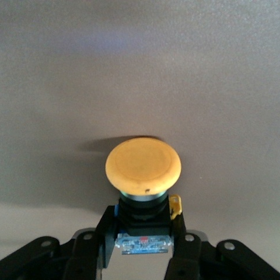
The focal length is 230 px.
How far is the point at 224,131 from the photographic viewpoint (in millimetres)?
126

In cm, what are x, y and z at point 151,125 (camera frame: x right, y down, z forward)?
(0.7, -0.8, 12.3)

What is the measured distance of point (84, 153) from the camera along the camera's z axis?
134 mm

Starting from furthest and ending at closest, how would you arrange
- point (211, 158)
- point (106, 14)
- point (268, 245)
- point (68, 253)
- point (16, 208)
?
1. point (268, 245)
2. point (16, 208)
3. point (211, 158)
4. point (68, 253)
5. point (106, 14)

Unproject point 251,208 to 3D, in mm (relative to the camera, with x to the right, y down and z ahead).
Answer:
(88, 54, 171)

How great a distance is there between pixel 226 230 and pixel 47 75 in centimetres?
17.8

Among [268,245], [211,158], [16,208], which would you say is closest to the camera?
[211,158]

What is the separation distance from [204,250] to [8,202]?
5.08 inches

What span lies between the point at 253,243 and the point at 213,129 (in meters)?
0.15

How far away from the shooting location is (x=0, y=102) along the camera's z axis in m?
0.11

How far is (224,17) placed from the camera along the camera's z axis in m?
0.09

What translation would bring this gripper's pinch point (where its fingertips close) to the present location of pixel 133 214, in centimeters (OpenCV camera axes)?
(-0.7, -2.3, -3.9)

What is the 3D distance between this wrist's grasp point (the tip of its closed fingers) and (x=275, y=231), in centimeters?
12.5

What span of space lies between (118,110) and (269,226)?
0.559ft

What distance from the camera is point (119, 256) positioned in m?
0.21

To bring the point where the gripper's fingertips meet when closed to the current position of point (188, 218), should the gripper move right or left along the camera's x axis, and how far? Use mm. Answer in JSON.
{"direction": "right", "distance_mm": 35}

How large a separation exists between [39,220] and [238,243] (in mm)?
137

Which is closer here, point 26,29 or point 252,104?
point 26,29

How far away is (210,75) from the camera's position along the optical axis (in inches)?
4.22

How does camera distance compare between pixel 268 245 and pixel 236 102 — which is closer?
pixel 236 102

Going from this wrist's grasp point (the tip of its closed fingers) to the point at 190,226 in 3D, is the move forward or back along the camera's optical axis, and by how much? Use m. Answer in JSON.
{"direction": "forward", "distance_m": 0.019}

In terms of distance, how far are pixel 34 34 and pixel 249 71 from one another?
0.10 m

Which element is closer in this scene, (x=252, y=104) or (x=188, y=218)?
(x=252, y=104)

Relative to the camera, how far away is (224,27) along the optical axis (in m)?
0.10

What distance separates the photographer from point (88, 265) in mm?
89

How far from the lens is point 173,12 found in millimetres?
91

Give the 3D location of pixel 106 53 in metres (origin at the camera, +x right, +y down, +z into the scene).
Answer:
(-0.014, -0.038, 0.101)
